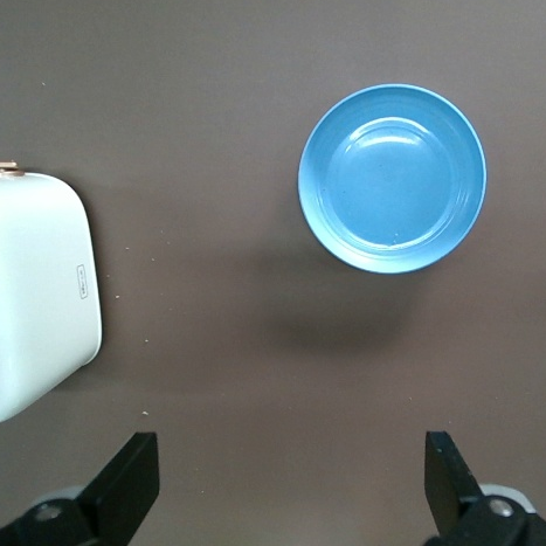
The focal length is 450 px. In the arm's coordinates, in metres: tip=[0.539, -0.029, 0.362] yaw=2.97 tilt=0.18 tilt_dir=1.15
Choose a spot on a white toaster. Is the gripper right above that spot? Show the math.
White toaster: pixel (22, 326)
Going straight down, the gripper lands at: (326, 244)
Error right in the picture ≈ -0.272 m
Error up in the picture ≈ -0.047 m
Picture right, in the arm's axes = (cos(yaw), sin(yaw)) = (cos(2.97), sin(2.97)) = (-0.985, 0.171)
Picture up, in the arm's axes = (-sin(yaw), cos(yaw)) = (-0.171, -0.985)
Move = error right × picture right + error up × picture up = -0.272 × (-0.985, 0.171) + (-0.047) × (-0.171, -0.985) = (0.276, 0.000) m
Target = tip + move = (0.539, -0.029) + (0.276, 0.000) = (0.815, -0.029) m
Distance to move = √(0.276² + 0.000²) = 0.276 m
Lined up (within 0.02 m)? 0.276 ≥ 0.02, so no
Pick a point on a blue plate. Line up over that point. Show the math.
Blue plate: pixel (392, 182)
Going straight down, the gripper lands at: (326, 244)
Error right in the picture ≈ 0.073 m
Error up in the picture ≈ 0.062 m
Picture right, in the arm's axes = (cos(yaw), sin(yaw)) = (cos(2.97), sin(2.97)) = (-0.985, 0.171)
Picture up, in the arm's axes = (-sin(yaw), cos(yaw)) = (-0.171, -0.985)
Move = error right × picture right + error up × picture up = 0.073 × (-0.985, 0.171) + 0.062 × (-0.171, -0.985) = (-0.083, -0.049) m
Target = tip + move = (0.539, -0.029) + (-0.083, -0.049) = (0.456, -0.078) m
Distance to move = √((-0.083)² + (-0.049)²) = 0.096 m
Already lined up (within 0.02 m)? 0.096 ≥ 0.02, so no
